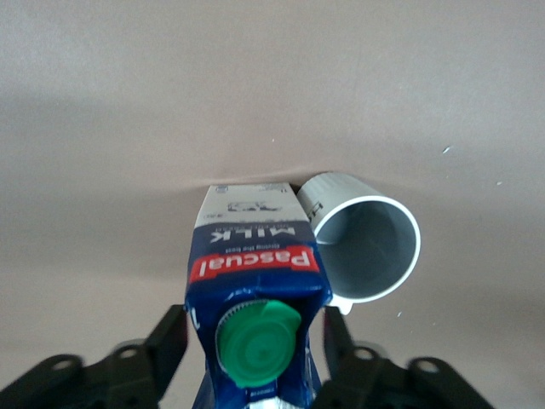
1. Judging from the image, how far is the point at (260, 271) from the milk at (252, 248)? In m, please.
0.023 m
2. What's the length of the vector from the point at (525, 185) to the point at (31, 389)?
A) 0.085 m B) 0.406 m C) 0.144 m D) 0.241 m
B)
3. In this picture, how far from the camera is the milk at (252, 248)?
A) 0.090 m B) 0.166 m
B)
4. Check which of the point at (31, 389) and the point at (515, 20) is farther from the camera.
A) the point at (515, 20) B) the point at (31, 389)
A)
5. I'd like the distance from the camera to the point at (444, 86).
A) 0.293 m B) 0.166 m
A)
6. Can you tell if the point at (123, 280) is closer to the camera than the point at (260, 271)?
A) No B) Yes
A)
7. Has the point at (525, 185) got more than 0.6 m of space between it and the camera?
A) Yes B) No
B)
